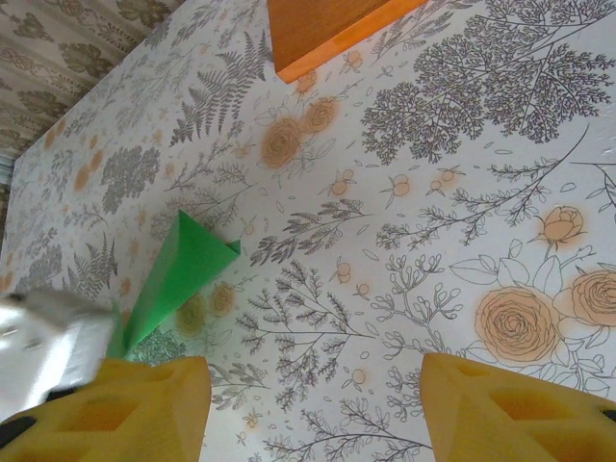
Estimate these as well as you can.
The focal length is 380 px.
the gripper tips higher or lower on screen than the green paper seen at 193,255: Lower
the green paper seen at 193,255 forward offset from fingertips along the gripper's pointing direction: 218 mm
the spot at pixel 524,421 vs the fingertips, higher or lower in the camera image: Lower
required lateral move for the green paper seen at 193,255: Left
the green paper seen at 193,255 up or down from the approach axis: Down
